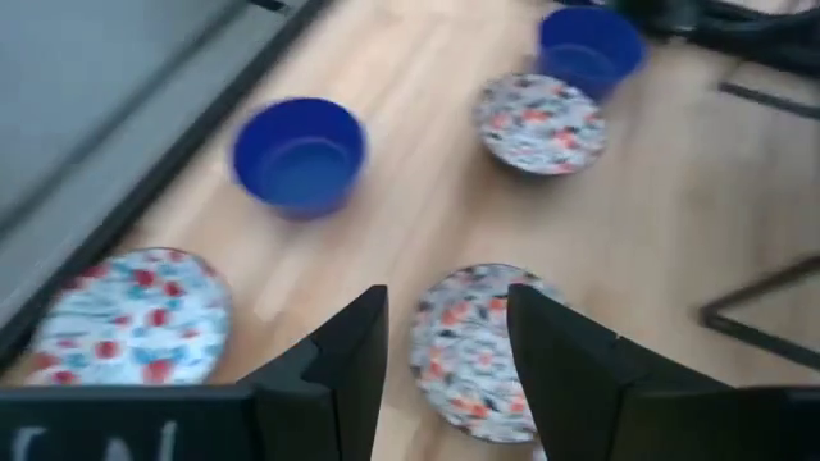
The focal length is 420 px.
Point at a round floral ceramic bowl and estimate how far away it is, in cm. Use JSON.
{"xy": [135, 325], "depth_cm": 31.5}
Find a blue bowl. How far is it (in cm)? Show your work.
Pixel: (300, 147)
Endpoints: (273, 206), (326, 101)
Span in the image = √((326 − 273)² + (206 − 101)²) = 118 px
Real span ≈ 11.0 cm
Depth = focal length × real span ÷ span in the image = 420 × 11.0 ÷ 118 = 39.2 cm
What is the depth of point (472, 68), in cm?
47.7
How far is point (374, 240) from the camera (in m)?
0.372
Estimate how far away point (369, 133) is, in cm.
42.7
